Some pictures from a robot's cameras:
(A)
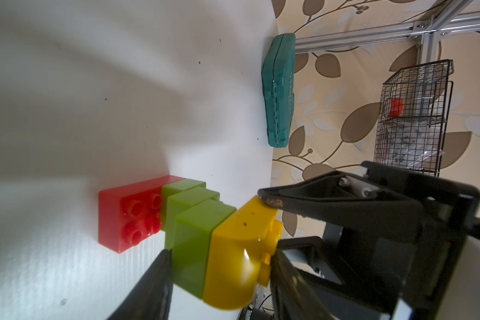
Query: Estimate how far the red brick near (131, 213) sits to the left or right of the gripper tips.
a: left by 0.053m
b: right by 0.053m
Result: a
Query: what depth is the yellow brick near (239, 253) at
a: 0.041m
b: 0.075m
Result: b
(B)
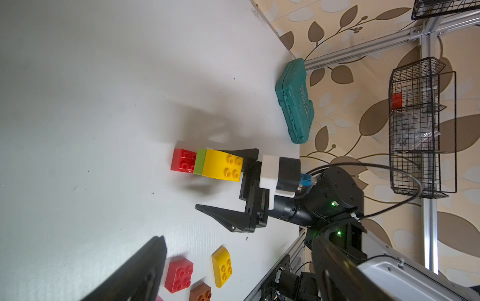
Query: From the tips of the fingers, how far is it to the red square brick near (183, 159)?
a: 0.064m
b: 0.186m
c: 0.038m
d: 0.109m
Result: b
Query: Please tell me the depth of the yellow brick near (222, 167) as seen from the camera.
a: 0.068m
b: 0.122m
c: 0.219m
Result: c
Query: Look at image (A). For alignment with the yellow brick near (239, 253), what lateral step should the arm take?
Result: Right by 0.007m
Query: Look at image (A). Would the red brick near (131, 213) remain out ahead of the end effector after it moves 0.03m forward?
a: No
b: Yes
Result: a
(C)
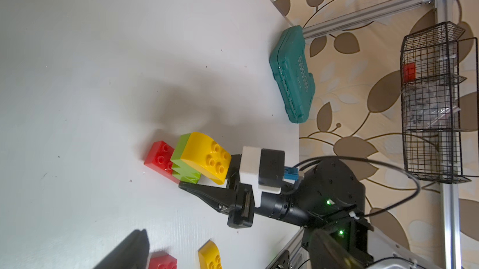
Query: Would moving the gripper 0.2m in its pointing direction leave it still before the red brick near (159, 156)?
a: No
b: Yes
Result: a
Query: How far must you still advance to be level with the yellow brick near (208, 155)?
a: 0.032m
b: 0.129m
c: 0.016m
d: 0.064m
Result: b
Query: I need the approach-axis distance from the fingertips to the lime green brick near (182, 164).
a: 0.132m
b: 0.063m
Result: a
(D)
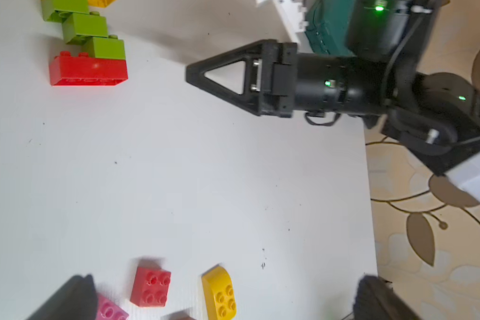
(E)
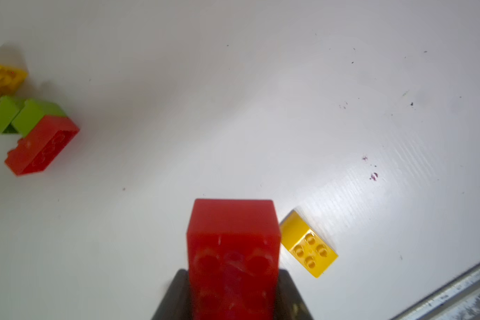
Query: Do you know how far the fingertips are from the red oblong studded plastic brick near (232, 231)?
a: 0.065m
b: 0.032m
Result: b
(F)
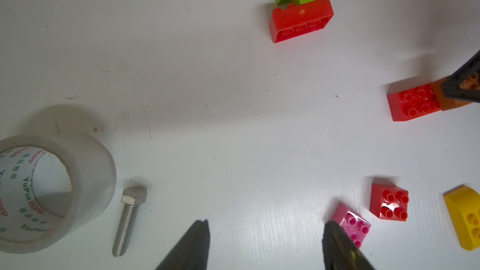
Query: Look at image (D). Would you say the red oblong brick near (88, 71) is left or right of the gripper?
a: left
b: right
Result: a
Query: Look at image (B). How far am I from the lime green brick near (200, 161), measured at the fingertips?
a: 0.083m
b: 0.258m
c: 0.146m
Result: c
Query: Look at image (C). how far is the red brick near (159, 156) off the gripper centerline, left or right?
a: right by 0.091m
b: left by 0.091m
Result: b
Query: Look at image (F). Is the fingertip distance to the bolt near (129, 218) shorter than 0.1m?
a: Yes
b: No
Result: b
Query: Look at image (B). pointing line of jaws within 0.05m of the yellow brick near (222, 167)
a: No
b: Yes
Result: b
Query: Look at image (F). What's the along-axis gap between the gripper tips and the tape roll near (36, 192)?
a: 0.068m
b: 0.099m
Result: b
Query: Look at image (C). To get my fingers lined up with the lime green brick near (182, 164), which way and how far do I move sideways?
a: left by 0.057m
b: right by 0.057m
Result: a
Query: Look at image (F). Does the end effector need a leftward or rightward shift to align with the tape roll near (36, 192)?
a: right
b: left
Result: b
